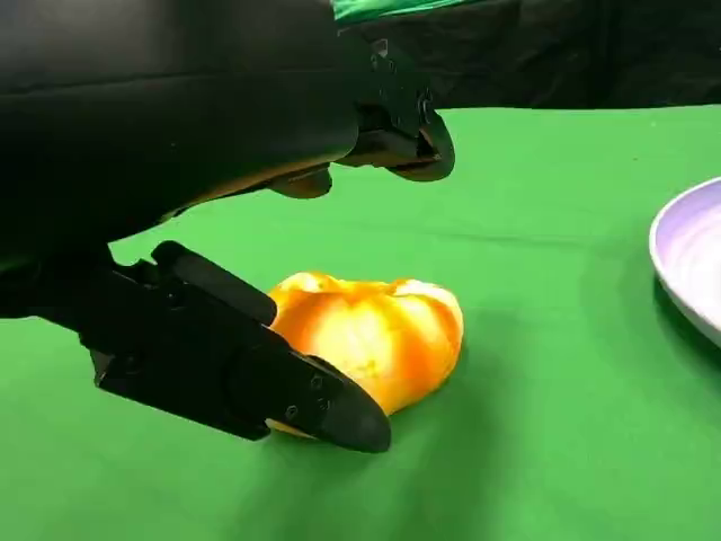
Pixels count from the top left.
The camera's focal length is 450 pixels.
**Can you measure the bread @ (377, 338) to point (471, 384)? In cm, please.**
roughly 5.8 cm

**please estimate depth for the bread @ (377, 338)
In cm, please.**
roughly 17.0 cm

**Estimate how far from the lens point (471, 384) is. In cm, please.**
roughly 19.9 cm

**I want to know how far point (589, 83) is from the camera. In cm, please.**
roughly 72.6 cm

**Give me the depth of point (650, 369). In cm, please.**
roughly 18.6 cm

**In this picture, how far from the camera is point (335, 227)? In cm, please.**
roughly 36.4 cm

